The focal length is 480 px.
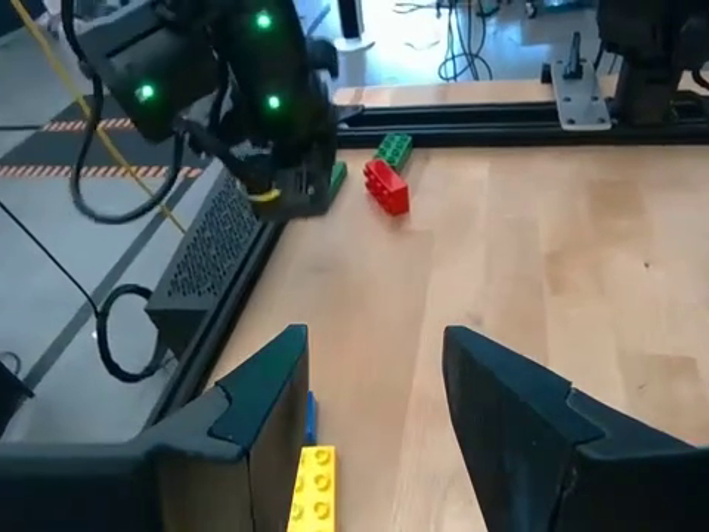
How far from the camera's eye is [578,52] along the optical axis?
0.61 meters

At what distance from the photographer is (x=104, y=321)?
1232 millimetres

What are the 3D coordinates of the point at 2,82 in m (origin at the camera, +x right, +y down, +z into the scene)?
(-2.934, -1.532, 3.841)

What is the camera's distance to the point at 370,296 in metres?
0.42

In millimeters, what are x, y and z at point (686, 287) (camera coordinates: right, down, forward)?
(259, 17, 381)

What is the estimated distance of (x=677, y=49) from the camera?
457 millimetres

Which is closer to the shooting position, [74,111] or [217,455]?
[217,455]

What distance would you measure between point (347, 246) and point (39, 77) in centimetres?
443.4

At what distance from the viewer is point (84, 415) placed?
1.36 metres

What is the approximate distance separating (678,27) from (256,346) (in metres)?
0.48

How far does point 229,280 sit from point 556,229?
0.30 meters

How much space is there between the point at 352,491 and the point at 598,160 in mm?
424

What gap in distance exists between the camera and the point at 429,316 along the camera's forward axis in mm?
393

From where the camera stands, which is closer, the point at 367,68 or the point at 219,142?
the point at 219,142

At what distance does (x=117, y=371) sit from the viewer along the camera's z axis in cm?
126.1

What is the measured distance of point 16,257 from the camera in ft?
6.57

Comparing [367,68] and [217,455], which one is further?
[367,68]
